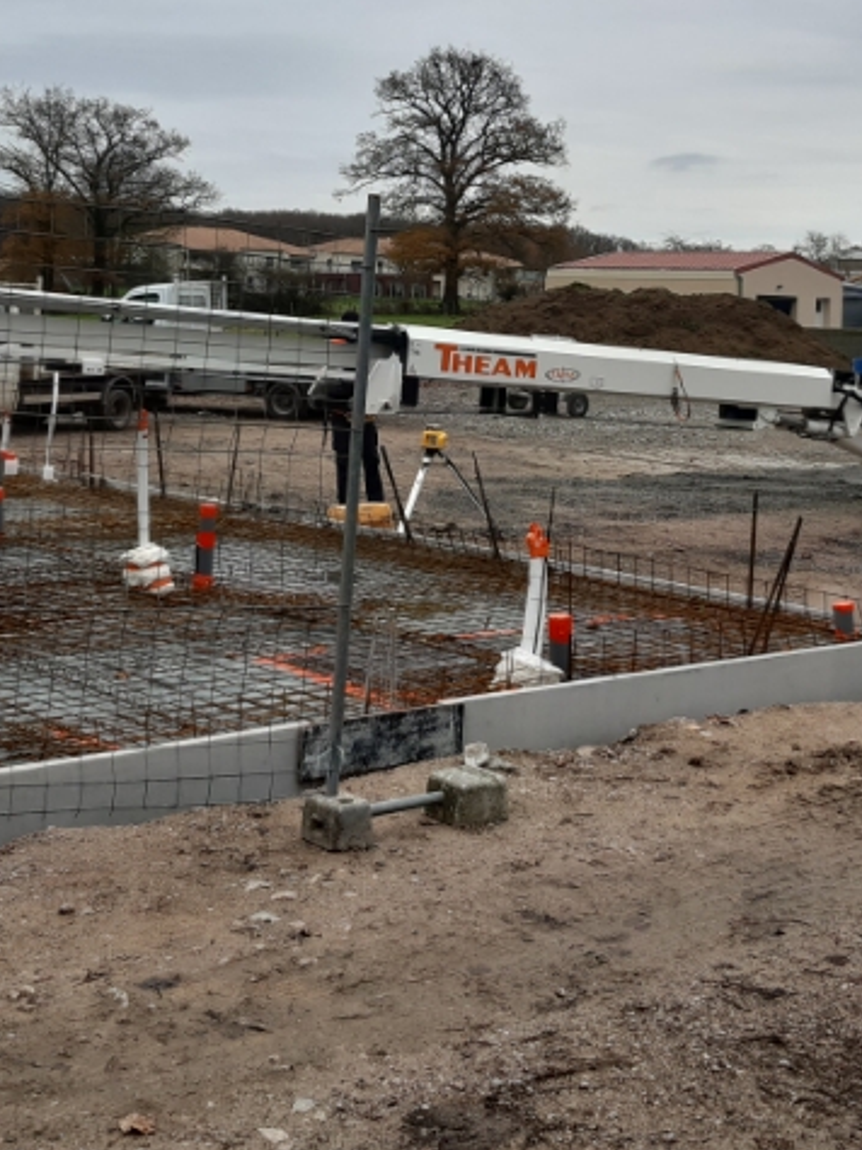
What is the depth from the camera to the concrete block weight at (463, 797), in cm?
577.0
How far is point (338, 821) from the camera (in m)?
5.45
